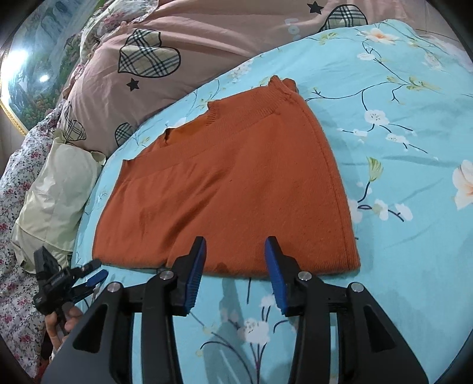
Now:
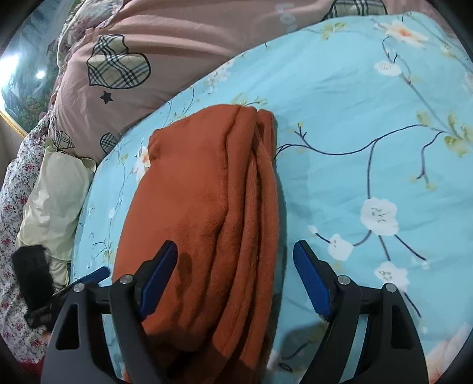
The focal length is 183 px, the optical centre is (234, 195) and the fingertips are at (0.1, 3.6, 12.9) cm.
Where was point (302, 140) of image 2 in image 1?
[318, 95]
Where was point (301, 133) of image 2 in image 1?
[317, 92]
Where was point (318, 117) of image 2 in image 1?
[326, 84]
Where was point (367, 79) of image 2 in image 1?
[354, 62]
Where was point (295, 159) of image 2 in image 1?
[317, 104]
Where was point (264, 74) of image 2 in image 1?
[281, 66]
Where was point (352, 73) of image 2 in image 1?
[344, 60]
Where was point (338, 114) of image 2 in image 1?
[338, 81]
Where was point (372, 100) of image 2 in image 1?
[359, 73]
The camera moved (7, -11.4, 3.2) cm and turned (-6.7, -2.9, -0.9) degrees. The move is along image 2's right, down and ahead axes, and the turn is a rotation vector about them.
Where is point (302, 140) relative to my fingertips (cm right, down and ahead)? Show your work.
Match in image 1: (318, 95)
Lens distortion: too large to triangulate
Depth: about 15.6 cm
Right of the camera: about 6.4 cm
Down from the camera: about -5.1 cm
Offset = (right, down, depth) - fingertips = (6.4, -5.1, 15.6) - (0.1, 3.6, 12.9) = (6.3, -8.7, 2.7) cm
Would the fingertips close on that exact spot? no
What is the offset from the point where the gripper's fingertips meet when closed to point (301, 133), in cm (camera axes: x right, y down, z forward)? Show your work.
Match in image 1: (317, 92)
Lens distortion: too large to triangulate
Depth: about 15.9 cm
Right of the camera: about 6.5 cm
Down from the camera: about -6.0 cm
Offset = (right, down, depth) - fingertips = (6.5, -6.0, 15.9) - (0.1, 3.6, 12.9) = (6.4, -9.6, 3.0) cm
Would the fingertips close on that exact spot? no
